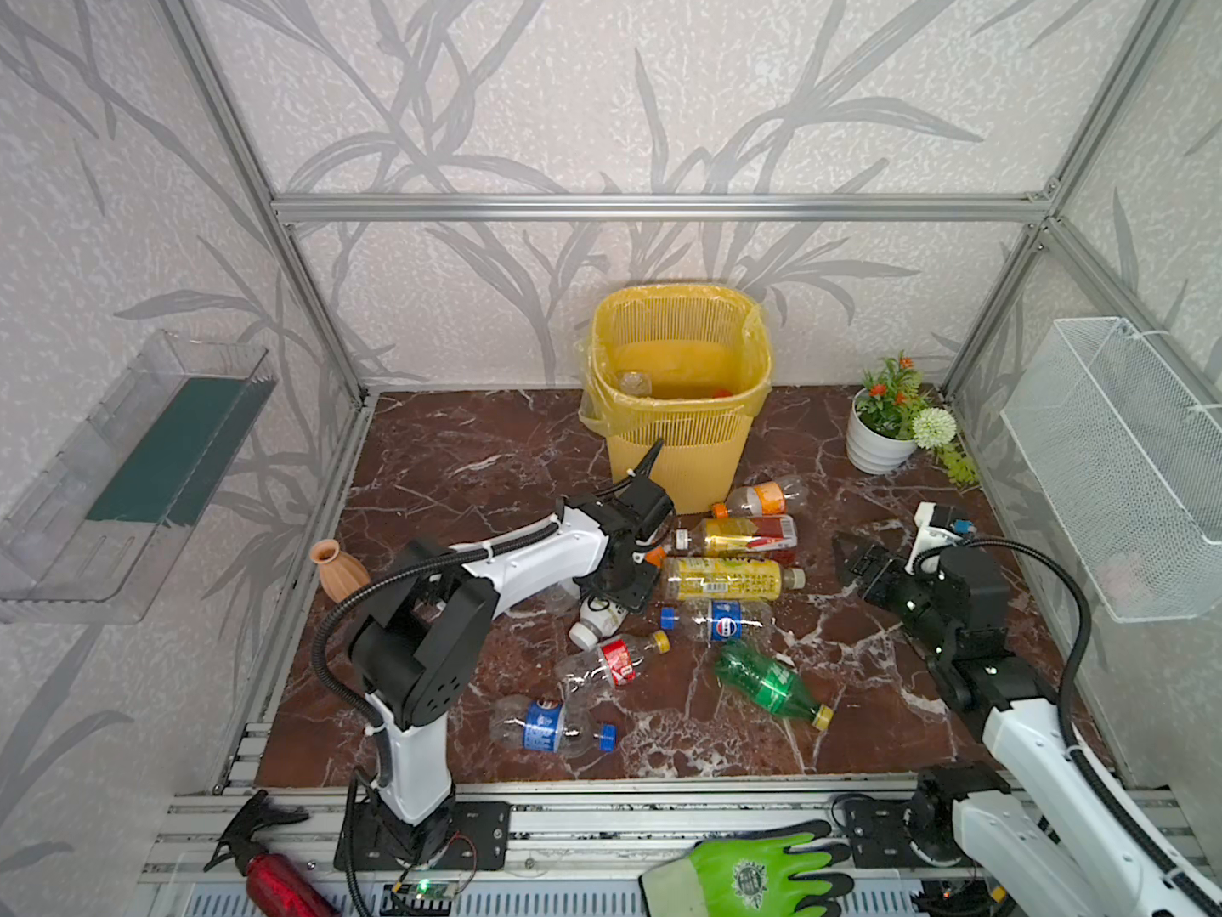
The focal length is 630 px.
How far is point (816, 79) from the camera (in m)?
0.846
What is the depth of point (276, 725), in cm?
84.1
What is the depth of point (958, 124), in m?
0.887
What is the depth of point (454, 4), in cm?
77.5
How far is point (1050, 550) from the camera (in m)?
0.683
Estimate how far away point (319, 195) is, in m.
0.951
